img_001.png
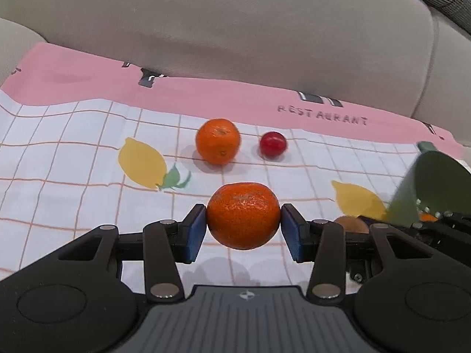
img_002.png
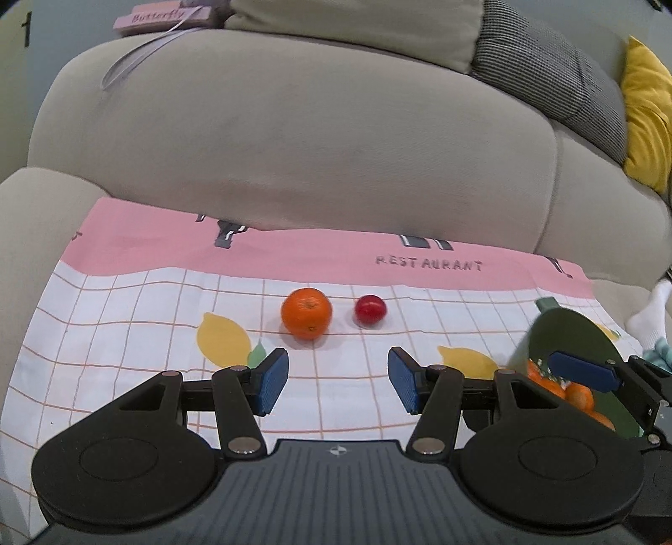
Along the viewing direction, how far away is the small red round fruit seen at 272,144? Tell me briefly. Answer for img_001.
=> Around 12.1 inches.
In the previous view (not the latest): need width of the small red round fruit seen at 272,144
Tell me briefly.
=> 1.2 inches
